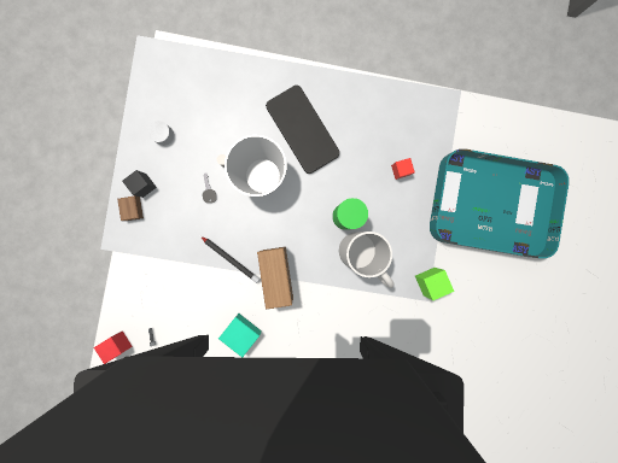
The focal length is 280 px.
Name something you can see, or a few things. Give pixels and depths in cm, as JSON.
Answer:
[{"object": "cylinder", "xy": [350, 214], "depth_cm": 42.2}, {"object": "cup", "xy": [255, 165], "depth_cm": 49.1}, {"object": "pen", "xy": [231, 259], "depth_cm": 48.3}, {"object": "key", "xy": [209, 192], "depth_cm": 49.0}, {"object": "mug", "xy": [367, 255], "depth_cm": 49.3}, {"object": "block", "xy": [275, 277], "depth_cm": 43.5}]

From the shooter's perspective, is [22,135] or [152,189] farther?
[22,135]

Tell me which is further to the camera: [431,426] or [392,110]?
[392,110]

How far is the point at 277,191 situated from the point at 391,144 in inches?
8.59

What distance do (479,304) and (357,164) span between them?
0.328 meters

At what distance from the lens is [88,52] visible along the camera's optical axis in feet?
4.463

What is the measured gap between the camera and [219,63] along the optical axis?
0.496 metres

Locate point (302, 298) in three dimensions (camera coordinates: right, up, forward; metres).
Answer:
(-0.012, -0.117, 0.496)

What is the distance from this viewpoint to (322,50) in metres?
1.379

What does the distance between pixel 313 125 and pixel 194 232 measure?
27.5 cm

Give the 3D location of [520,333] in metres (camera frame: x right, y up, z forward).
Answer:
(0.375, -0.180, 0.502)

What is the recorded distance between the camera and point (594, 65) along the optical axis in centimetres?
140.1

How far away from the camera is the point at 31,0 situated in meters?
1.358

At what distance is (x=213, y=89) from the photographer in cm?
49.5

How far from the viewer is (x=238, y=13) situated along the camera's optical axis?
137.4 cm

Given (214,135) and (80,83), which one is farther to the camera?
(80,83)

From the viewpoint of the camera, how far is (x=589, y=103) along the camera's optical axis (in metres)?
1.399

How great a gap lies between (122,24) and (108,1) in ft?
0.427
